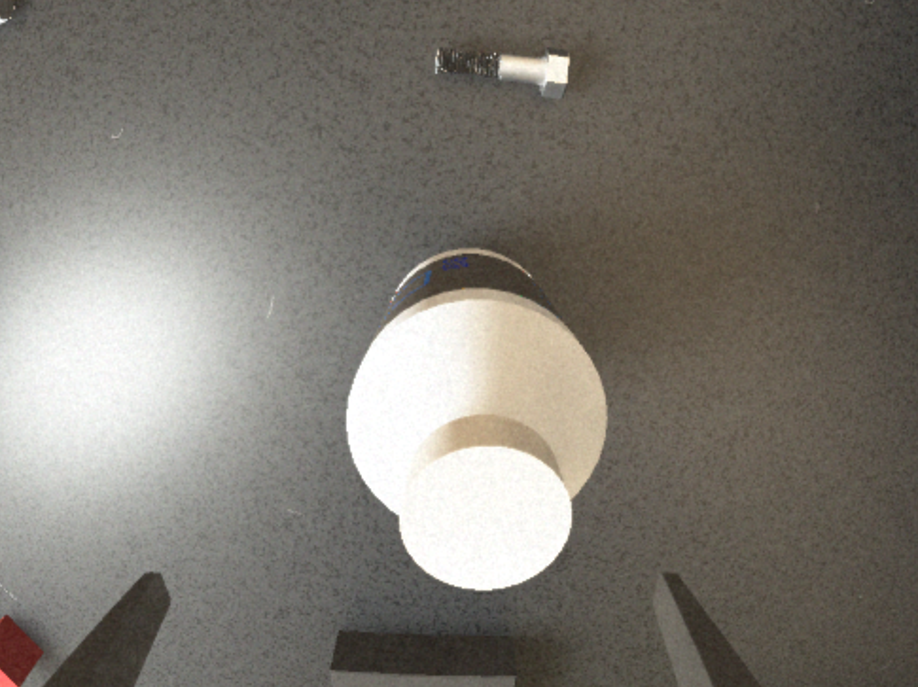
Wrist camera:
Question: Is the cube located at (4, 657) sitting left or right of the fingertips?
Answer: That's left.

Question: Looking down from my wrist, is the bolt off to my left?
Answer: No.

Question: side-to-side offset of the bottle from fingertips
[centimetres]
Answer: 1.3 cm to the right to line up with the bottle.

